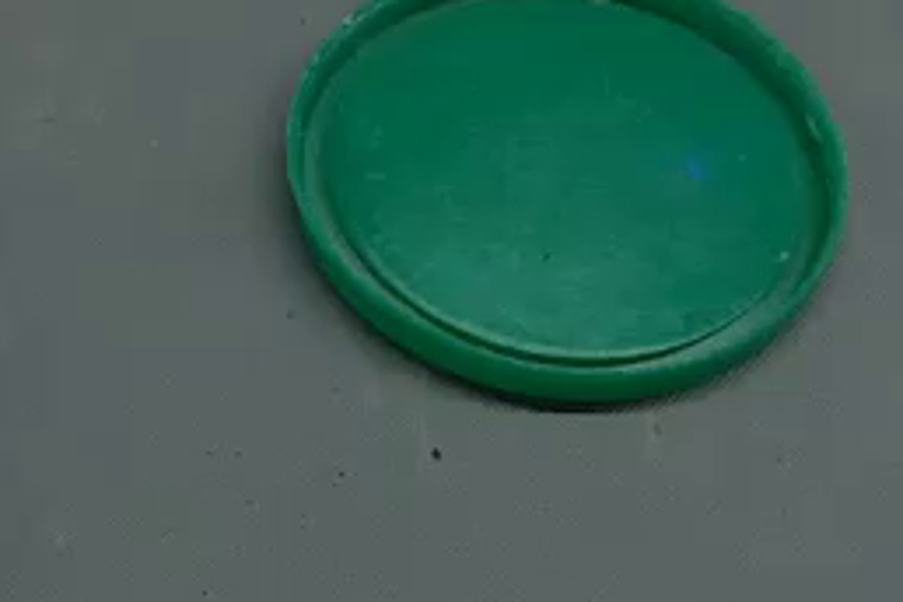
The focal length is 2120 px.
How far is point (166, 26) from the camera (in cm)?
34.6
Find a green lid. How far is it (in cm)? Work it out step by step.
Position in the image: (561, 169)
Opposite edges: (292, 180), (841, 180)
Size in pixels = 841 - 292 = 549 px
Physical size ≈ 8.4 cm
Depth = focal length * physical size / size in pixels = 2120 * 8.4 / 549 = 32.4 cm
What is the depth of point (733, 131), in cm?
33.3
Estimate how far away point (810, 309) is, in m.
0.317
